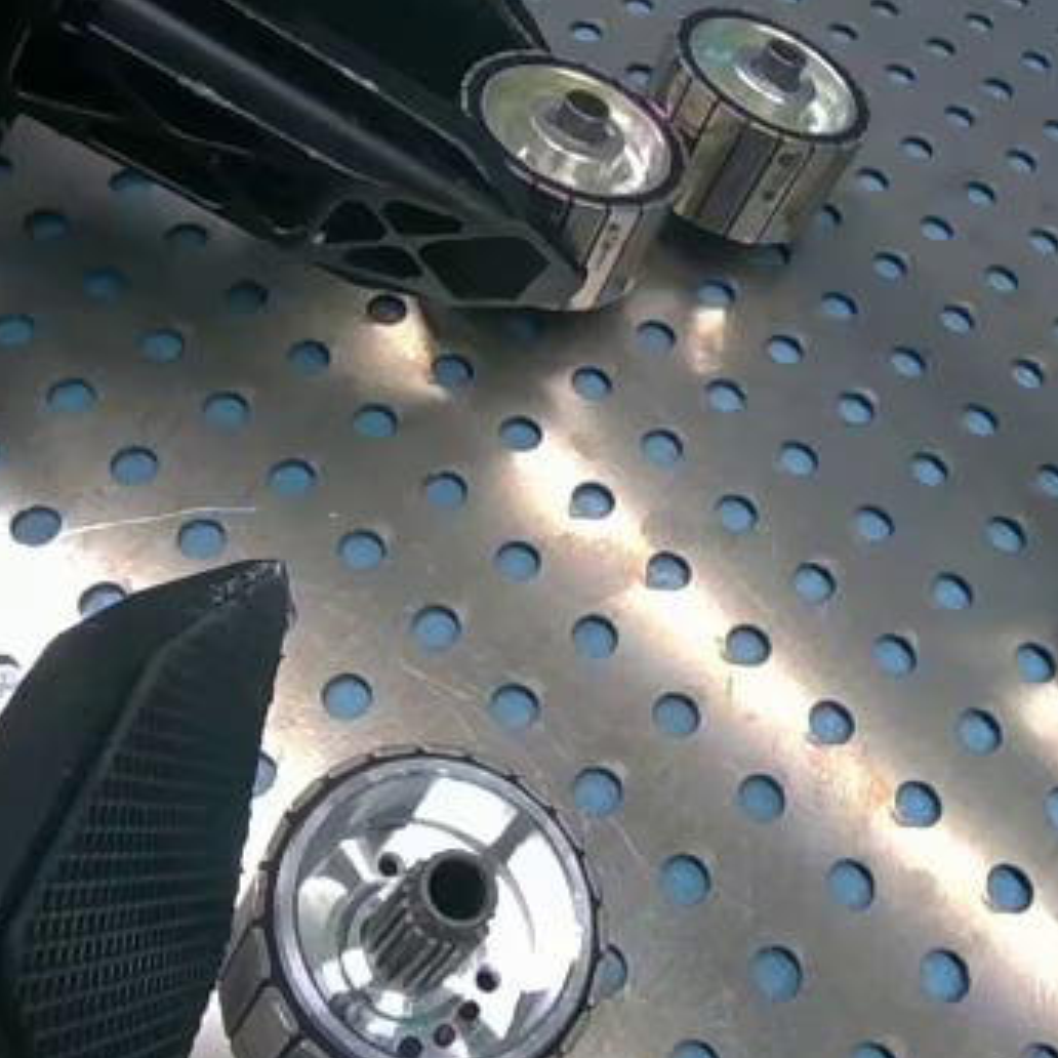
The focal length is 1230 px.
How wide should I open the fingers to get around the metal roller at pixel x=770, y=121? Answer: 3.5 cm
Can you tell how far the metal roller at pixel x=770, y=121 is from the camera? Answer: 19.8 cm
